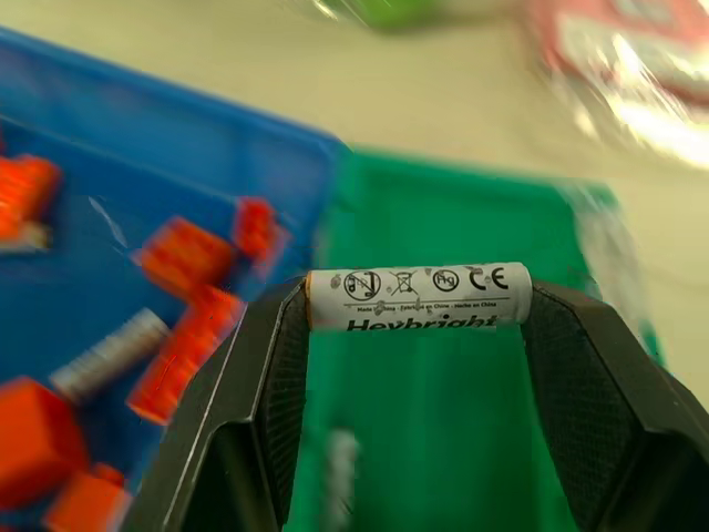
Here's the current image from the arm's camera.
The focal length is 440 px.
- nearest pick (the pale cylinder, the white-labelled battery): The white-labelled battery
- width (the white-labelled battery): 1.3 centimeters
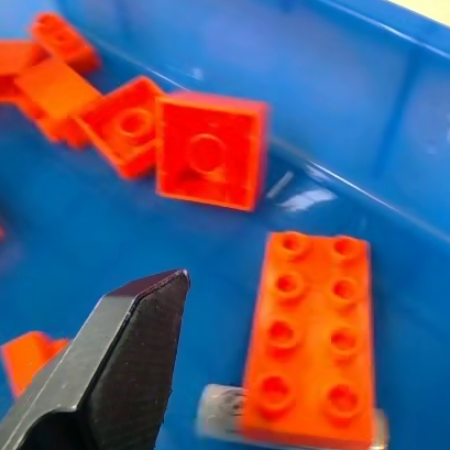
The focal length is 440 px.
- width (the orange eight-stud block): 3.3 centimeters
